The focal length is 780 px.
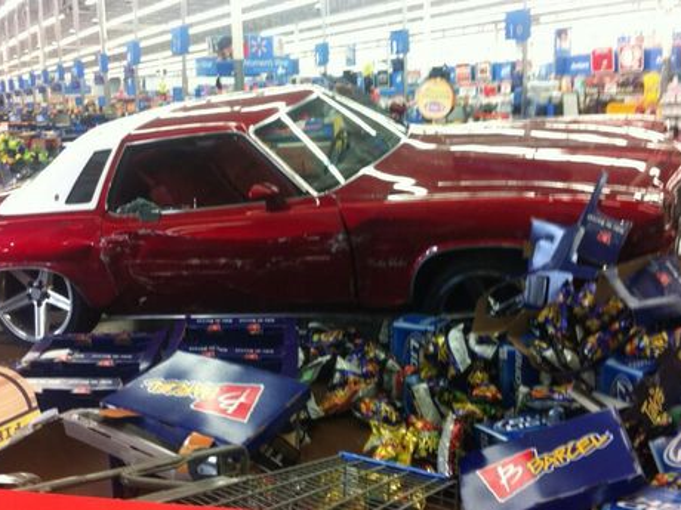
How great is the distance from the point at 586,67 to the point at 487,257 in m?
8.50

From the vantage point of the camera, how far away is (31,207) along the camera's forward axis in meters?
4.66

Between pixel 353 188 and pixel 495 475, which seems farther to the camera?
pixel 353 188

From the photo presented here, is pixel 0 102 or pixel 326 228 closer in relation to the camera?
pixel 326 228

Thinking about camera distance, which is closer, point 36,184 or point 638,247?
point 638,247

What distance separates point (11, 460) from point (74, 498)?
121cm

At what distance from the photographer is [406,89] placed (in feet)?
36.4

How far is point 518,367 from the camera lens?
324 cm

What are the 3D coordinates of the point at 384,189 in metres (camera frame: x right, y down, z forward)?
(0.22, -0.33, 3.97)

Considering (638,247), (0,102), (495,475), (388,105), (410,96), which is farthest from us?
(0,102)

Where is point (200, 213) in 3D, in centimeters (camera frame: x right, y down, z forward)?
(-76, -22, 422)

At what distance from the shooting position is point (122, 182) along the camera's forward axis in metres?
4.43

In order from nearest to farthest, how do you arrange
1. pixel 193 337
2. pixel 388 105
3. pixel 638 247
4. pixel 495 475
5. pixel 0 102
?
pixel 495 475
pixel 638 247
pixel 193 337
pixel 388 105
pixel 0 102

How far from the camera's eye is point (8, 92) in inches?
1237

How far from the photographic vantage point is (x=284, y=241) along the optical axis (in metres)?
3.99

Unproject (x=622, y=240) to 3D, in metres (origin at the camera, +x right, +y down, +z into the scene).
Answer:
(1.20, -0.06, 3.32)

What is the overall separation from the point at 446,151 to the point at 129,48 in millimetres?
11396

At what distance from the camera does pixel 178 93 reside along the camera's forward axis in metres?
15.1

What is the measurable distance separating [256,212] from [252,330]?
62cm

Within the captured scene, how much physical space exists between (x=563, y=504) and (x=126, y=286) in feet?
9.51

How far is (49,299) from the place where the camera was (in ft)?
15.5

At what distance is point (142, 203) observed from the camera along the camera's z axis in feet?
14.1

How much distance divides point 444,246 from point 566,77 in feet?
26.8
